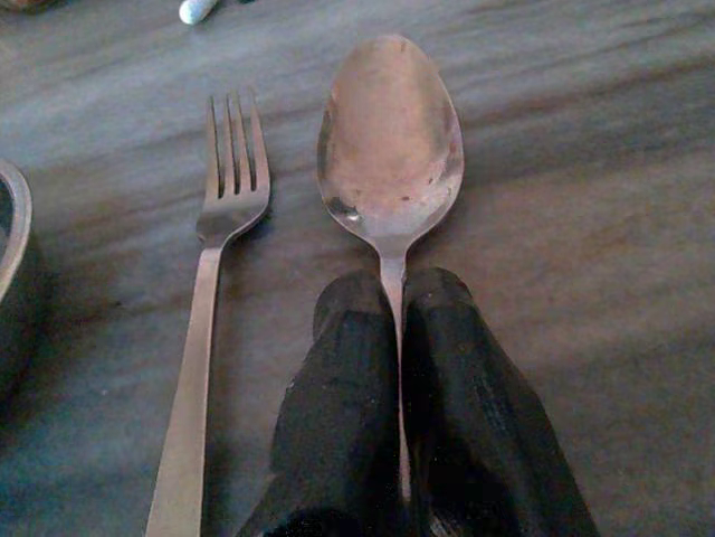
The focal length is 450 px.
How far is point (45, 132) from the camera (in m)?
0.20
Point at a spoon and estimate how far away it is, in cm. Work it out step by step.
Pixel: (391, 157)
Edges: (317, 174), (444, 214)
Span in pixels = √((444 - 317)² + (214 - 174)²) = 133 px
Physical span ≈ 3.8 cm
Distance from the camera = focal length · physical span / span in pixels = 450 · 3.8 / 133 = 12.9 cm
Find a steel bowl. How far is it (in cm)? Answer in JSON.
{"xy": [24, 288], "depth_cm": 10.9}
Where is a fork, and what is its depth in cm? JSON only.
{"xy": [237, 200], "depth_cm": 13.6}
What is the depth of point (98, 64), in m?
0.24
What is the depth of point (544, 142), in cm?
12.6
